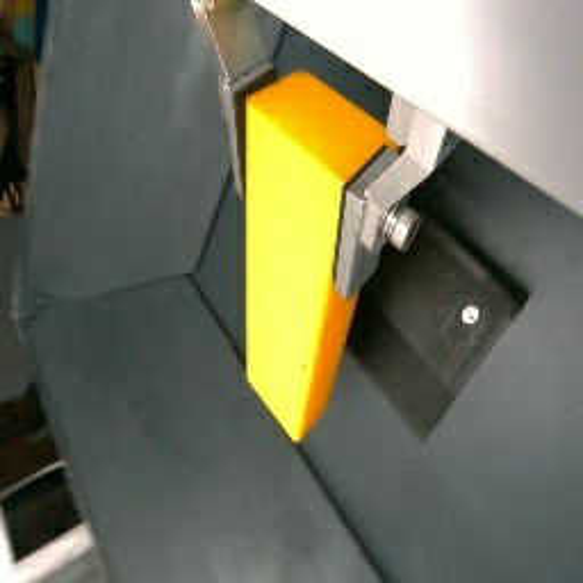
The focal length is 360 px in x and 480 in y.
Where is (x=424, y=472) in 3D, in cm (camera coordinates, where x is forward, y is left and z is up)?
(30.3, -12.0, -11.7)

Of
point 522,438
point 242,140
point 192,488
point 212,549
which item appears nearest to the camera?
point 242,140

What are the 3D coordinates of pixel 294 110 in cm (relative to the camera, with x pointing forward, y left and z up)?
(12.8, -0.4, 4.9)

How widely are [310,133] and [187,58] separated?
300mm

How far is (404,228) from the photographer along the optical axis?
0.103 m

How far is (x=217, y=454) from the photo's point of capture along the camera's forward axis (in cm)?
38.3

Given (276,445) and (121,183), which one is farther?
(121,183)

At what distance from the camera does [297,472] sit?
36.7 cm

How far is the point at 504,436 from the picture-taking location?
26.4cm

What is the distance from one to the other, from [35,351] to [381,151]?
19.64 inches

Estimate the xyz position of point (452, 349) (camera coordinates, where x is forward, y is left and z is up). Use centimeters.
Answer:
(27.7, -13.1, -3.4)

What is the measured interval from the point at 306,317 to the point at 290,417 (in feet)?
0.281

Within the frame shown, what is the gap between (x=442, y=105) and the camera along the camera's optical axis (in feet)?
0.242

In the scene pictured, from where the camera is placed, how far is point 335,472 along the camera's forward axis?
0.358m

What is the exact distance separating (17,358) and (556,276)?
134.0 centimetres

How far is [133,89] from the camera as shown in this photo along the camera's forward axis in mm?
377

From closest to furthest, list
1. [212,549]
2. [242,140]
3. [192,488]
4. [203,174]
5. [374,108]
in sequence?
1. [242,140]
2. [374,108]
3. [212,549]
4. [192,488]
5. [203,174]

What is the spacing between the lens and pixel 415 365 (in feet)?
0.946

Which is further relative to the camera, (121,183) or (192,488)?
(121,183)

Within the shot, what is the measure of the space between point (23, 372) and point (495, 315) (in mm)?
1299

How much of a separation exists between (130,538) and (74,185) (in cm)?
30.5

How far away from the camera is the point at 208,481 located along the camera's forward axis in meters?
0.373

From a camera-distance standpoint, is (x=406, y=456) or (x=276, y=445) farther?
(x=276, y=445)
